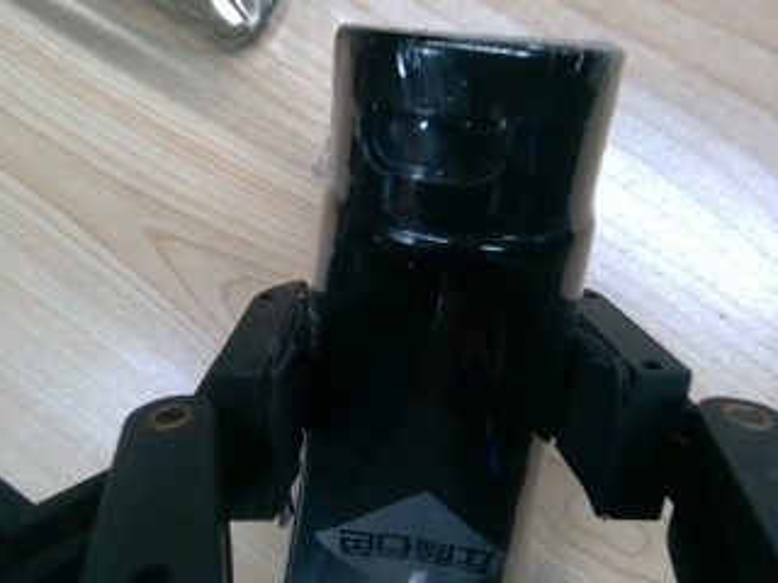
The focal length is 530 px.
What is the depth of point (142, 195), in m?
0.169
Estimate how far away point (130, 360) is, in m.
0.172
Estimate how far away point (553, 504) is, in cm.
15.5
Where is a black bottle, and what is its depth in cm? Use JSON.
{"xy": [470, 117], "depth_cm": 6.4}
